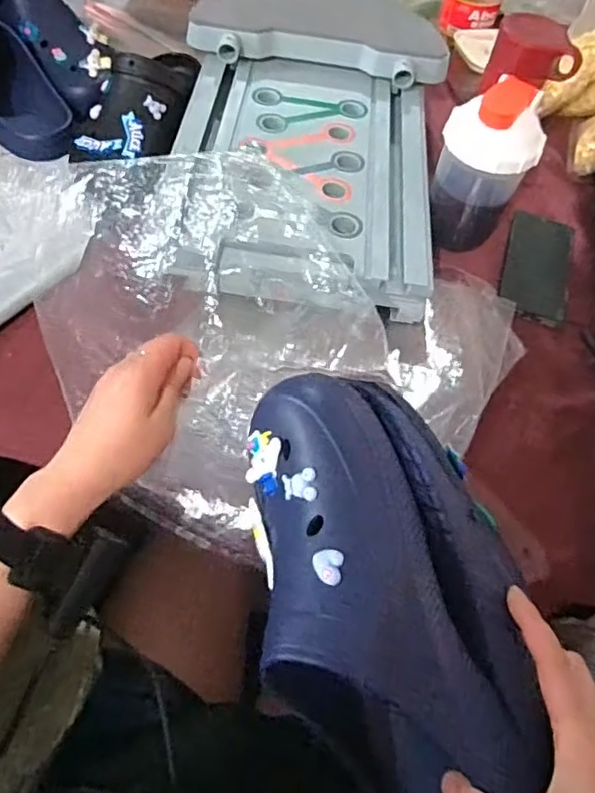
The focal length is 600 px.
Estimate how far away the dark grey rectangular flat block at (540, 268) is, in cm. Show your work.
Opposite edges: (547, 218), (528, 317)
Real span ≈ 12.0 cm
Span in the image = sqrt((547 - 528)^2 + (317 - 218)^2) = 101 px
Depth = focal length * real span / span in the image = 600 * 12.0 / 101 = 71.3 cm
